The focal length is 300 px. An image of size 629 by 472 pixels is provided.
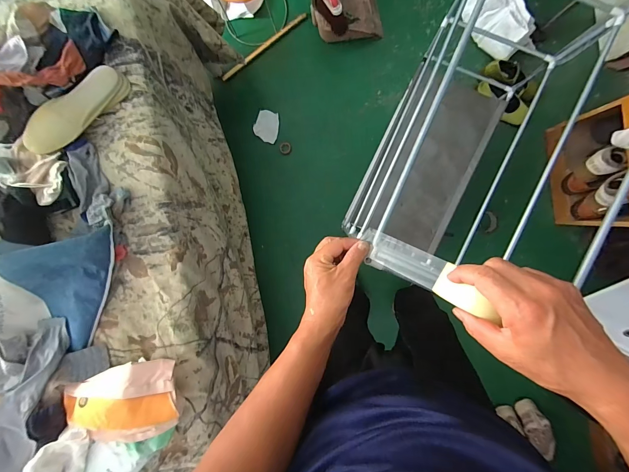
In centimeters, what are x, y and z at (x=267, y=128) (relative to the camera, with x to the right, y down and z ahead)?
(-21.1, -47.8, 131.9)

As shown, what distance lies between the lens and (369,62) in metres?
1.286

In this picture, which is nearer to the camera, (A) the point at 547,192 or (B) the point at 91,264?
(B) the point at 91,264

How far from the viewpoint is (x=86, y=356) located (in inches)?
26.22

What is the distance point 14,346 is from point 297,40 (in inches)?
55.55

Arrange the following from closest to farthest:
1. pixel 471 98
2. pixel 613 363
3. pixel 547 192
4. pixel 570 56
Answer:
pixel 613 363
pixel 570 56
pixel 471 98
pixel 547 192

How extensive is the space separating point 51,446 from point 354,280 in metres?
0.685

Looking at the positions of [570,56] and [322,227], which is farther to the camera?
[322,227]

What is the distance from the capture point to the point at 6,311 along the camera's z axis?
64.8 centimetres

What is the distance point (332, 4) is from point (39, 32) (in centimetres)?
88.1

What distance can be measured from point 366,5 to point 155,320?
1.485 m

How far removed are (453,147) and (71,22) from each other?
0.993m

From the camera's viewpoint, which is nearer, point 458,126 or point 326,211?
point 458,126

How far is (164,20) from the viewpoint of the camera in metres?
0.760

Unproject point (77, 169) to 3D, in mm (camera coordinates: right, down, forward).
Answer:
(-522, -146, 647)

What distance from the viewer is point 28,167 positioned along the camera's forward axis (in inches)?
24.59

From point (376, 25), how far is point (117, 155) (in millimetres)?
1202

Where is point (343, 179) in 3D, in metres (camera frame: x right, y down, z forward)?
(0.130, -0.253, 1.322)

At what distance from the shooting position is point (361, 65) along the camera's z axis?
1283 millimetres

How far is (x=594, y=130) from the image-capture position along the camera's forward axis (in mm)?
1145

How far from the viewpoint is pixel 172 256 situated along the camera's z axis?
0.695 metres

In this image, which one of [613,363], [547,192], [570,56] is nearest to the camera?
[613,363]

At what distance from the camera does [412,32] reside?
1.291 m
